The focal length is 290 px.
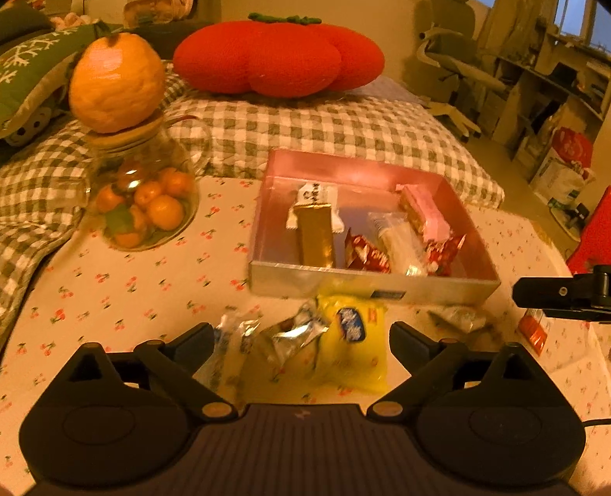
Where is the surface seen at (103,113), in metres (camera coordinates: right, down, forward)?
(-0.169, -0.115, 0.179)

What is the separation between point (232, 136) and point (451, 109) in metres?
1.86

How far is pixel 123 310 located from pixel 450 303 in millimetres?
323

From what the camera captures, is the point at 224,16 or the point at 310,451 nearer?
the point at 310,451

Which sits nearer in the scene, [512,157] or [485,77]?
[485,77]

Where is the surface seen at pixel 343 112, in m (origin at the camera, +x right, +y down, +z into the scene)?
(0.059, -0.211, 0.414)

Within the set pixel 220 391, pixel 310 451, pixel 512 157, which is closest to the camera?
pixel 310 451

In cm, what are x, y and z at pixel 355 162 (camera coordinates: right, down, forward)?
(6.7, -11.6, 37.5)

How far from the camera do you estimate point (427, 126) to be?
44.8 centimetres

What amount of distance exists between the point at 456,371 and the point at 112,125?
287mm

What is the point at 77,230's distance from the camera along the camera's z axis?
10.21 inches

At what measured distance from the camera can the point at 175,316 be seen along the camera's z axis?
235mm

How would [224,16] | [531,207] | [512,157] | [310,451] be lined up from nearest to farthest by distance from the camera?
[310,451] < [531,207] < [224,16] < [512,157]

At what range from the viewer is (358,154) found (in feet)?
1.28

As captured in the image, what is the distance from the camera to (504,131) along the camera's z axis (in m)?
1.74

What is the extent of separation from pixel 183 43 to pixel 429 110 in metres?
1.78

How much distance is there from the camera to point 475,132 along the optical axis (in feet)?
5.61

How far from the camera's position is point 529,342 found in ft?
0.83

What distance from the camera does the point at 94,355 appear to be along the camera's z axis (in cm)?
7.0

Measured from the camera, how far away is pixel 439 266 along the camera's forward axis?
28.4 centimetres

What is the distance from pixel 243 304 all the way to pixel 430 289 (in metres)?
0.17

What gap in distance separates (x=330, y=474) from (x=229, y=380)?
169 millimetres

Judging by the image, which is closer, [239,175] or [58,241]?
[58,241]
